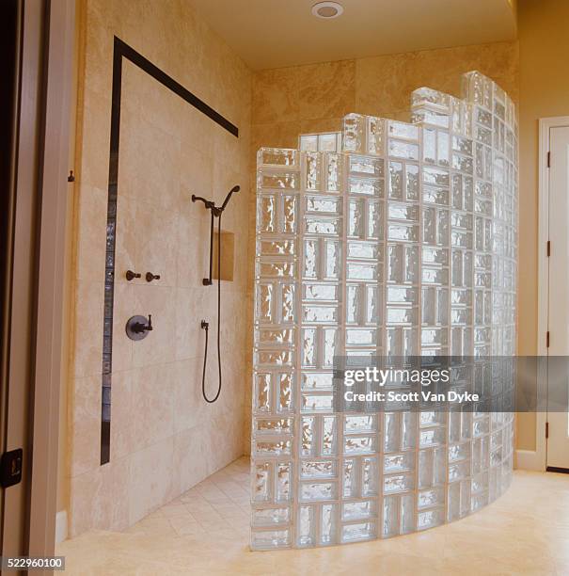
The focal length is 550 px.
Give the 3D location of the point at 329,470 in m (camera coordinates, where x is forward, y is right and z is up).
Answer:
(2.60, 0.21, -0.85)

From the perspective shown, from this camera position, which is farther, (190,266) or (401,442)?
(190,266)

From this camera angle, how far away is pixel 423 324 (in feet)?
9.18

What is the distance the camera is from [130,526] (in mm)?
2852

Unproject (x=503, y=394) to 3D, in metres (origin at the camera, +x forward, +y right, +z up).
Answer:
(3.44, 1.36, -0.66)

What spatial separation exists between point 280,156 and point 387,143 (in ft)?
1.79

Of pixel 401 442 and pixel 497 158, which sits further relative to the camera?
pixel 497 158

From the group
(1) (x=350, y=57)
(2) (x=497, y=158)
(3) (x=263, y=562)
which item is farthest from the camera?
(1) (x=350, y=57)

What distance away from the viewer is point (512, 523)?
9.46 feet

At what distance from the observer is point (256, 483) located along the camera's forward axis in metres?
2.53

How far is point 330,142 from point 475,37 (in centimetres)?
179

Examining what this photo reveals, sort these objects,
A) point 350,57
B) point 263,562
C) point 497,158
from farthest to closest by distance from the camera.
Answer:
point 350,57 → point 497,158 → point 263,562

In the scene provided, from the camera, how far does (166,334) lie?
3.20 meters

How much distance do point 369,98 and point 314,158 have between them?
5.99 feet

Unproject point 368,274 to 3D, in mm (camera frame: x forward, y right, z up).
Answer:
(2684, 406, 66)

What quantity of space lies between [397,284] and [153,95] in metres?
1.68

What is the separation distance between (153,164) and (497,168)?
79.5 inches

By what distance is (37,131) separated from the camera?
868 millimetres

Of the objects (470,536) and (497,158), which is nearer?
(470,536)

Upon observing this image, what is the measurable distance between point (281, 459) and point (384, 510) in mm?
582

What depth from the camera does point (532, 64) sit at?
3883 millimetres

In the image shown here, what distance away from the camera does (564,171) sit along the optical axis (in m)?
3.84

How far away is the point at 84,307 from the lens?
99.8 inches
